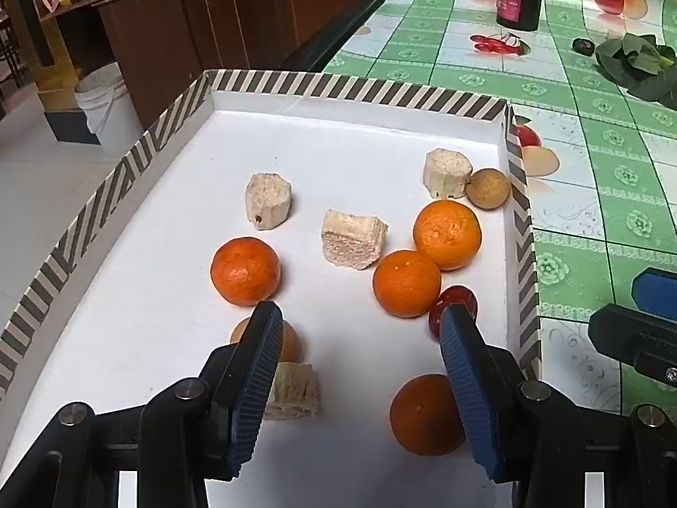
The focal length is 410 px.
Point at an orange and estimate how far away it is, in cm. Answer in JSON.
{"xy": [406, 281], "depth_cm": 17.2}
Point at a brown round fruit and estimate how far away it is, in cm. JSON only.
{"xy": [424, 418], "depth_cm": 12.7}
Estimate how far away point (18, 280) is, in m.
1.13
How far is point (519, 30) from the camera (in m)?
0.45
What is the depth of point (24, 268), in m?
1.17
